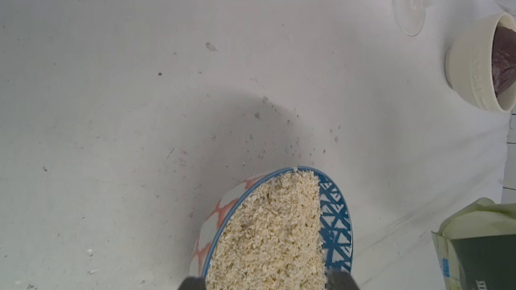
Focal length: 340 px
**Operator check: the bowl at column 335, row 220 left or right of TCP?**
right

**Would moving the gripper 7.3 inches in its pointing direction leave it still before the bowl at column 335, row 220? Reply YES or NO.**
NO

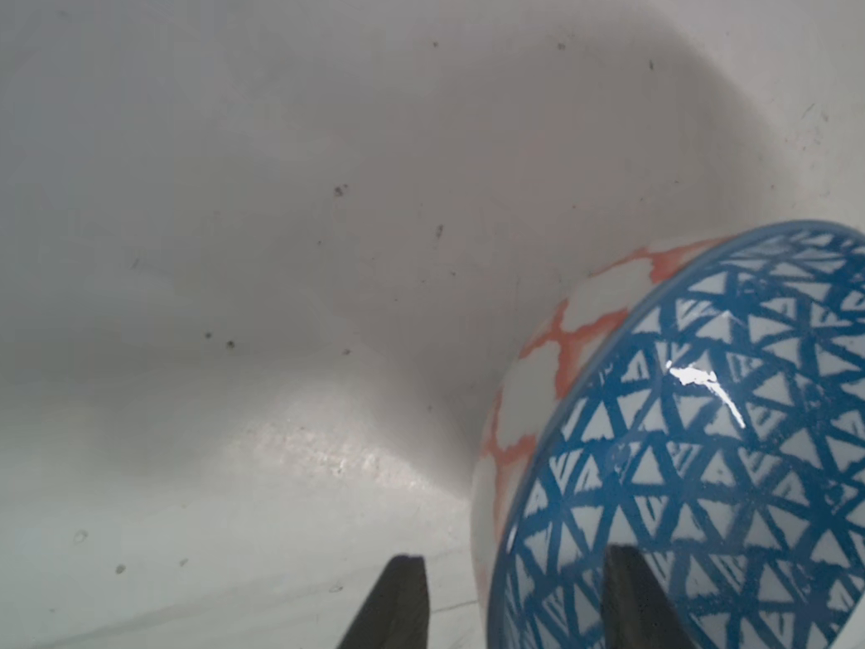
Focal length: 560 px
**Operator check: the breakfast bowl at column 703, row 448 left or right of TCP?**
right

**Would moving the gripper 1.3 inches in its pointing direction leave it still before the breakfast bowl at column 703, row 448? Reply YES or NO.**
YES

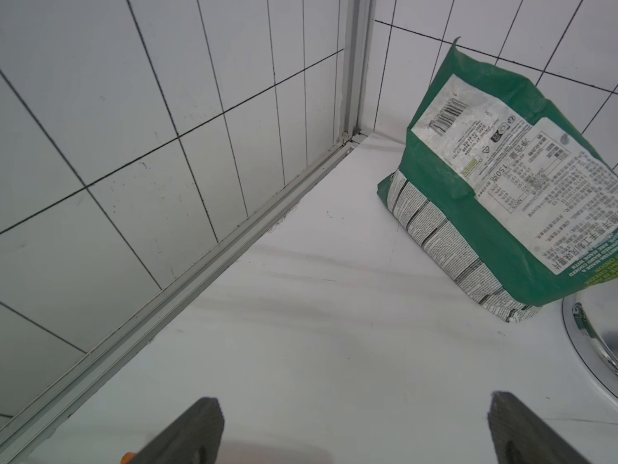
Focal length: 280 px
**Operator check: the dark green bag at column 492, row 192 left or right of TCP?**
right

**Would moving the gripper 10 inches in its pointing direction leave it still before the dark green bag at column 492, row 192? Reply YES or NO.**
NO

